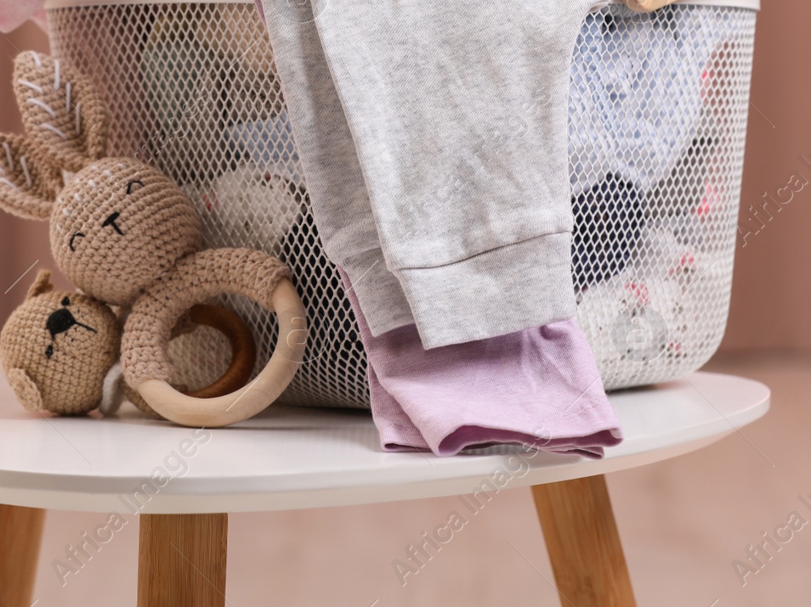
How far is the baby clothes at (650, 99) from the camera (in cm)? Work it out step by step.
Edges: (646, 13), (646, 190)
True size ≈ 6.5 cm
Apparent size = 190 - 13 = 177 px
Focal length ≈ 3900 px
Depth = focal length * true size / apparent size = 3900 * 6.5 / 177 = 143.2 cm
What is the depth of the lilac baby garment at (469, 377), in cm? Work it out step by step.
Edges: (340, 272), (619, 442)
True size ≈ 11.6 cm
Apparent size = sqrt((619 - 340)^2 + (442 - 272)^2) = 327 px
Depth = focal length * true size / apparent size = 3900 * 11.6 / 327 = 138.3 cm
